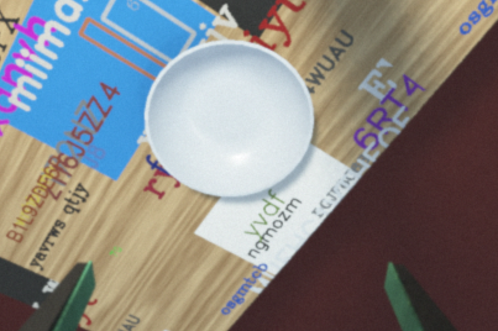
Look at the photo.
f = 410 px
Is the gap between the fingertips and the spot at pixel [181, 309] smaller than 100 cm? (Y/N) Y
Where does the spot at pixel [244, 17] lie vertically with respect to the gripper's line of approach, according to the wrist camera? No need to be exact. 3 cm up
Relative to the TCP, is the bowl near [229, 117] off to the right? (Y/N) N
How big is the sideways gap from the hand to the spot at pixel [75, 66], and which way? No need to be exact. 15 cm to the left
